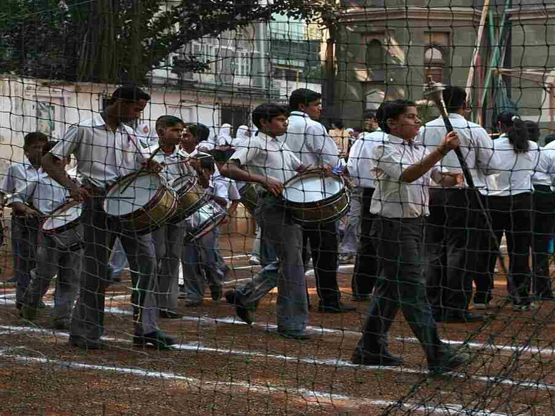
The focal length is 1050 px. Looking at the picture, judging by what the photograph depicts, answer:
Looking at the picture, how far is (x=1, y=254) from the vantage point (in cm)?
1132

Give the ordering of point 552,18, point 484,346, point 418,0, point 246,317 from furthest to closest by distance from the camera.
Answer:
point 418,0 → point 246,317 → point 552,18 → point 484,346

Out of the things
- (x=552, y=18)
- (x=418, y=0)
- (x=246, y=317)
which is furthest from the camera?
(x=418, y=0)

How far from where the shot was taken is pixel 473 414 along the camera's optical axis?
16.2 ft

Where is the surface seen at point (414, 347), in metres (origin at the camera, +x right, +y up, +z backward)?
(0.93, -0.95, -7.08)

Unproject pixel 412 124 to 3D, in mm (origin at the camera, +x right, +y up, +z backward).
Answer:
(820, 508, -6354)

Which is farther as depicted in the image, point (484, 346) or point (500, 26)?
point (500, 26)

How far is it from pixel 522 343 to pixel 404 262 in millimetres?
855

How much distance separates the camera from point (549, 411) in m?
5.13

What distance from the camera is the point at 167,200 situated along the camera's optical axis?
6.72 metres

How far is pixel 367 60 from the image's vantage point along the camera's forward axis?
562 centimetres

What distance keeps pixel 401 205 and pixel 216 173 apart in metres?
4.22

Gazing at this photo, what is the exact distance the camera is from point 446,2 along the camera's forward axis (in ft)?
64.5

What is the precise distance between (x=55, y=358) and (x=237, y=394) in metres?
1.62

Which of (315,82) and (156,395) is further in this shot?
(315,82)

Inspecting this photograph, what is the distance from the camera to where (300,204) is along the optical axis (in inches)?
280

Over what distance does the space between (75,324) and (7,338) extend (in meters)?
0.70

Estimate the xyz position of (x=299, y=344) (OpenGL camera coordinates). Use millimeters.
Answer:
(150, -932, -7178)

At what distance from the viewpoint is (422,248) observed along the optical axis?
644 cm

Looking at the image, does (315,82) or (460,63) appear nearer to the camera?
(315,82)

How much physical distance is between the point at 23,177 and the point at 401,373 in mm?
4629

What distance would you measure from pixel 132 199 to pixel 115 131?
52 cm

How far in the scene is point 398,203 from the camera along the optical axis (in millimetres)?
6164
